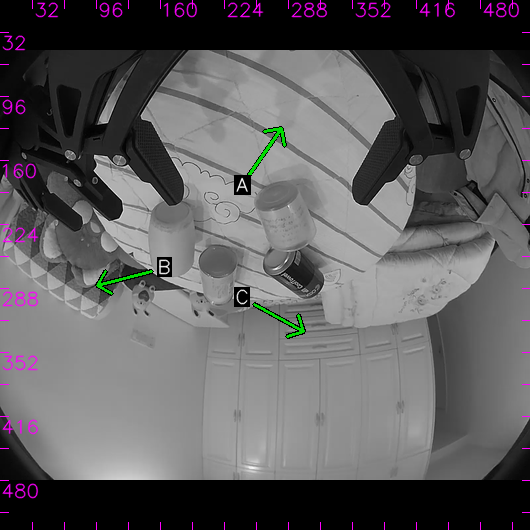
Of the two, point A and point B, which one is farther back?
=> Point B
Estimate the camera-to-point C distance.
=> 1.947 m
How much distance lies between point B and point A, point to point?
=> 1.019 m
